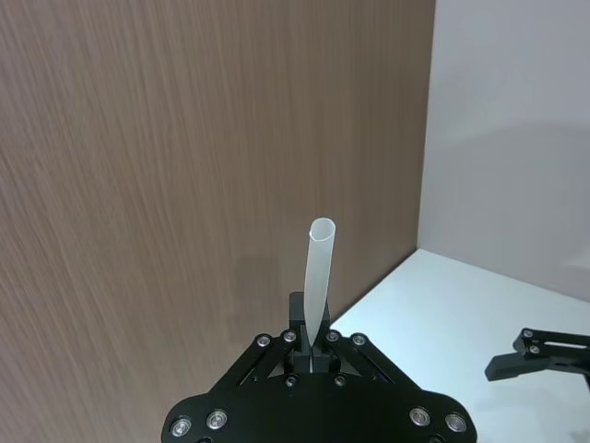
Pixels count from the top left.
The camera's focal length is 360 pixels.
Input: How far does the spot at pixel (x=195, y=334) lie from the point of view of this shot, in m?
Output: about 0.372 m
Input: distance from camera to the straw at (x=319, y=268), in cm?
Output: about 14.2 cm
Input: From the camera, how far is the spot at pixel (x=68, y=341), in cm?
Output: about 27.6 cm
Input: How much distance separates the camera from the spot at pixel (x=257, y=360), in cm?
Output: about 14.6 cm
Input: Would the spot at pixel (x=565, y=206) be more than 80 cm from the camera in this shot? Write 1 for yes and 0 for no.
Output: 0
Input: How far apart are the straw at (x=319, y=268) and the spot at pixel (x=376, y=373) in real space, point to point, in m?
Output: about 0.047 m
